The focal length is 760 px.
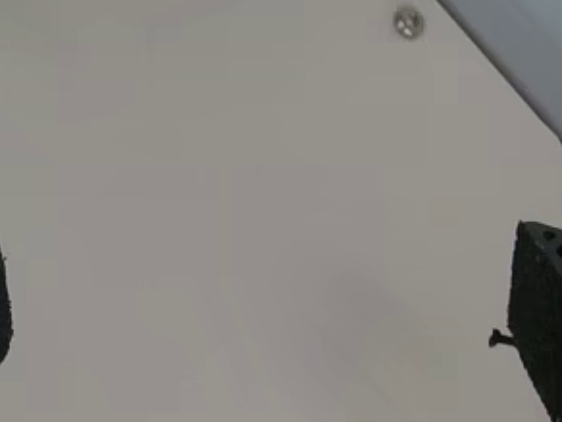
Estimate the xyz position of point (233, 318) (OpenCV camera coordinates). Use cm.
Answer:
(-1.8, 4.1, 28.5)

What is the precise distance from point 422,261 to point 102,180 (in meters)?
0.133

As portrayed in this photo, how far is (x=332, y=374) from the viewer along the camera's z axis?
293mm

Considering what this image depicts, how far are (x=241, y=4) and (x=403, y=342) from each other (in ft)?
0.494

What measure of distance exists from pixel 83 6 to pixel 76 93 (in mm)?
34

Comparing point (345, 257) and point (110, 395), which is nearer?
point (110, 395)

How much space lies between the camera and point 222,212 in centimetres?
29.1

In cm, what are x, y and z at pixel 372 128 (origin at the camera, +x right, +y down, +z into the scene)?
(3.8, -3.4, 31.7)

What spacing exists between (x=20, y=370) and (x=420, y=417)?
0.508 feet

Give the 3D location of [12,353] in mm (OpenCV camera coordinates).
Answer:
(-92, 49, 259)

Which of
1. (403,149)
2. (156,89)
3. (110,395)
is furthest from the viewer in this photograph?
(403,149)

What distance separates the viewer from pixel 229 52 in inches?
11.96

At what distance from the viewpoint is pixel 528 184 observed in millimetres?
337

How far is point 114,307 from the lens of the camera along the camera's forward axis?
272 millimetres

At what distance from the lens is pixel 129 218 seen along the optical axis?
28.0cm

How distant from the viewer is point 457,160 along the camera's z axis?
12.89 inches

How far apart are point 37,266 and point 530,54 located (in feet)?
0.821

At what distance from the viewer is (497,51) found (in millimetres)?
357

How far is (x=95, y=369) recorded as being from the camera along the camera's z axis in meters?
0.266

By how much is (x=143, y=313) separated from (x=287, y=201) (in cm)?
7.1

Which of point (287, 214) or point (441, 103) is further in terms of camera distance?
point (441, 103)

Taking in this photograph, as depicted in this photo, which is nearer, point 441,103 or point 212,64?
point 212,64

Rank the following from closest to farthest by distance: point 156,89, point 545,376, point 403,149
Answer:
1. point 545,376
2. point 156,89
3. point 403,149
